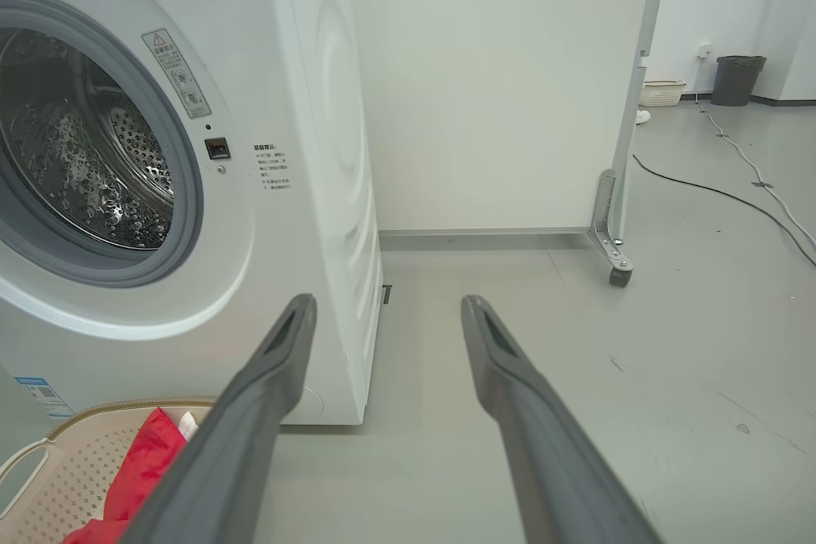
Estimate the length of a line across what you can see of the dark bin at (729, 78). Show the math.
Actual size ≈ 22.2 cm
Edge pixels: (715, 76), (755, 83)
Size in pixels = √((755 - 715)² + (83 - 76)²) = 41 px
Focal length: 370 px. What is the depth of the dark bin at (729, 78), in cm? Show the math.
Distance from the camera = focal length · actual size / size in pixels = 370 · 22.2 / 41 = 200.3 cm
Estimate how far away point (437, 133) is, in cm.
84.5
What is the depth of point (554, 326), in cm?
74.5
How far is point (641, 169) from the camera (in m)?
1.400
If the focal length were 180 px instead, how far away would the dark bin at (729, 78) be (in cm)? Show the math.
Distance from the camera = focal length · actual size / size in pixels = 180 · 22.2 / 41 = 97.5 cm
